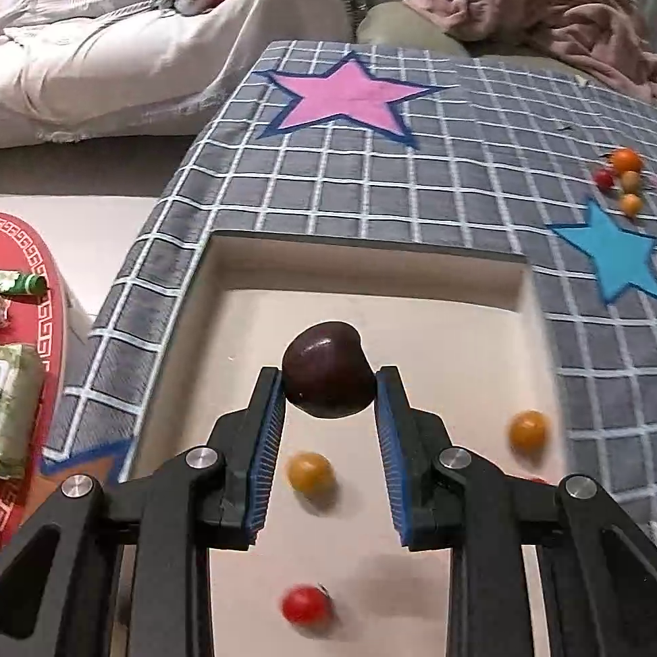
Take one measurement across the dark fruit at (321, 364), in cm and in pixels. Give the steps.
Actual size ≈ 2.7 cm
Opposite edges: (308, 328), (341, 416)
Size in pixels = √((341 - 308)² + (416 - 328)²) = 94 px
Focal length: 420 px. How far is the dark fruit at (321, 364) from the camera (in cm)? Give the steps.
Depth = focal length · actual size / size in pixels = 420 · 2.7 / 94 = 12.1 cm
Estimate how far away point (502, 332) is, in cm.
24.8
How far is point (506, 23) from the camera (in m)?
0.77
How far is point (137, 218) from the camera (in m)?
1.10
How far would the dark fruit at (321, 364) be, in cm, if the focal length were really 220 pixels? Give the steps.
Depth = focal length · actual size / size in pixels = 220 · 2.7 / 94 = 6.3 cm
